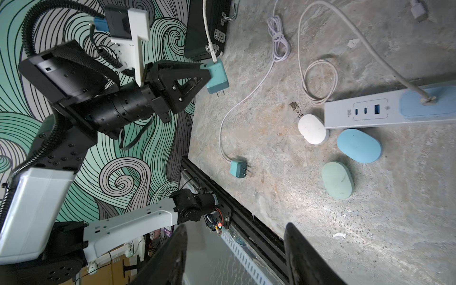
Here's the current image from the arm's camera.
**Question:** In end-effector terms, how much left/right and up/down until the tool tip points at the teal charging plug at (x=217, y=76)?
**Answer:** 2.8 cm to the left, then 5.7 cm up

**Question:** How far past the fingertips, in the pointing direction, is the teal charging plug at (x=217, y=76)?
**Answer:** about 23.3 cm

